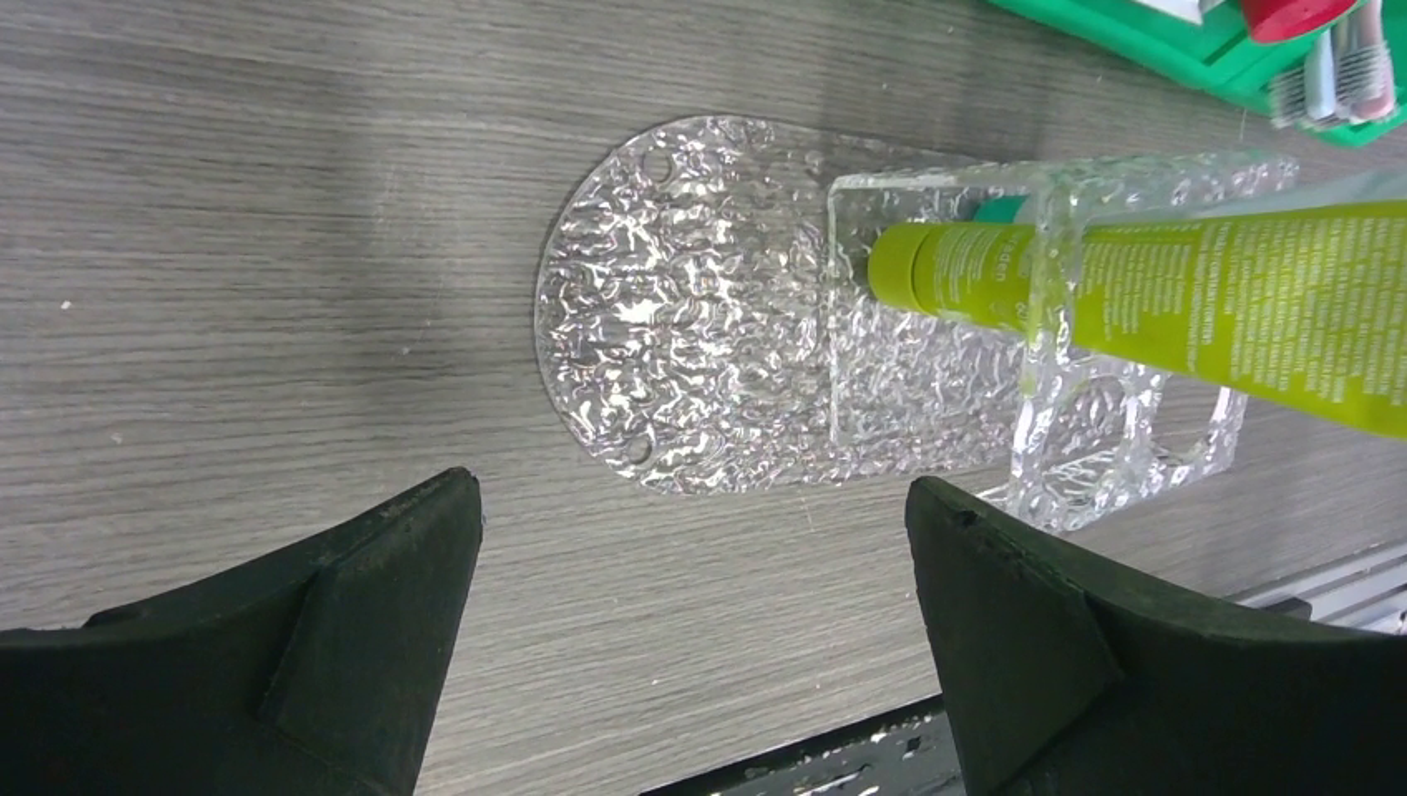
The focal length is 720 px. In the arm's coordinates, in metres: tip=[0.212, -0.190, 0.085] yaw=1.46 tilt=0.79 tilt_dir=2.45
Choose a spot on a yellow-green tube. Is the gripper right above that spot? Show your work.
Yellow-green tube: pixel (1253, 302)
Going straight down, the gripper lands at: (577, 413)
Offset right in the picture ~ 0.101 m
Offset up in the picture ~ 0.038 m
Picture right, in the arm's axes = (cos(yaw), sin(yaw)) = (cos(1.46), sin(1.46)) = (0.111, 0.994)
Picture up, in the arm's axes = (-sin(yaw), cos(yaw)) = (-0.994, 0.111)
Move = offset right * picture right + offset up * picture up = 0.101 * (0.111, 0.994) + 0.038 * (-0.994, 0.111) = (-0.027, 0.105) m
Goal = tip + move = (0.212, -0.190) + (-0.027, 0.105) = (0.185, -0.085) m
Distance to move = sqrt((-0.027)**2 + 0.105**2) = 0.108 m
Lined up (within 0.02 m)? 0.108 >= 0.02, so no
